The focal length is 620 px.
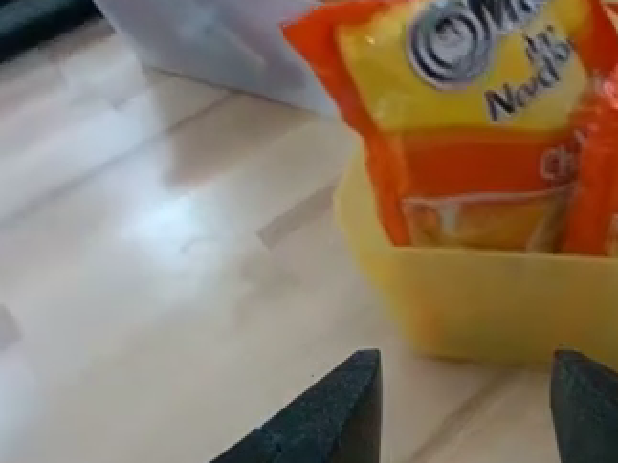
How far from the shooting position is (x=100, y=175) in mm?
317

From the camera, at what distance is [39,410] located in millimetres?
235

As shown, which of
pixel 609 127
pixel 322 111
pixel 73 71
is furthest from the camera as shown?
pixel 73 71

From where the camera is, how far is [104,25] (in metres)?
0.412

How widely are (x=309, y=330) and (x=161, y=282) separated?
0.069 metres

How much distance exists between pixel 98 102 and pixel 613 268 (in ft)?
0.967

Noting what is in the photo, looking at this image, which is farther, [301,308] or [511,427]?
[301,308]

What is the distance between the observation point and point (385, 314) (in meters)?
0.224

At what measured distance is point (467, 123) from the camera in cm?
15.9

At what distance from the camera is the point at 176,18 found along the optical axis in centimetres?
31.0

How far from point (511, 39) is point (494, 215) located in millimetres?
47

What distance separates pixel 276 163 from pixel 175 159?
0.171 ft

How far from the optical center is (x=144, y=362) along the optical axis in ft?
0.778

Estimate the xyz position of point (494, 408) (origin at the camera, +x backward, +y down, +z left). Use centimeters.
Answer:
(-19.0, 5.7, -6.0)

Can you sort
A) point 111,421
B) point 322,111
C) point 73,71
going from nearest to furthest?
point 111,421, point 322,111, point 73,71

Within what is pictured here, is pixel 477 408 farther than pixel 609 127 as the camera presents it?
Yes

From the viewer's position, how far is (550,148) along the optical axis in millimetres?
162

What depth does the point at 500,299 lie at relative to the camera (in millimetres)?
166

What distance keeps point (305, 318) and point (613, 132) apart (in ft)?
0.417

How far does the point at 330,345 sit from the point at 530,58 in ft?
0.388

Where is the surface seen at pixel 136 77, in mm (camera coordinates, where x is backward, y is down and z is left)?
(-367, -84, 92)

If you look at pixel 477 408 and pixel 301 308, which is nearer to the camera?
pixel 477 408

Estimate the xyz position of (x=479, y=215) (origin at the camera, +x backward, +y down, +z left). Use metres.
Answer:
(-0.170, -0.005, -0.048)
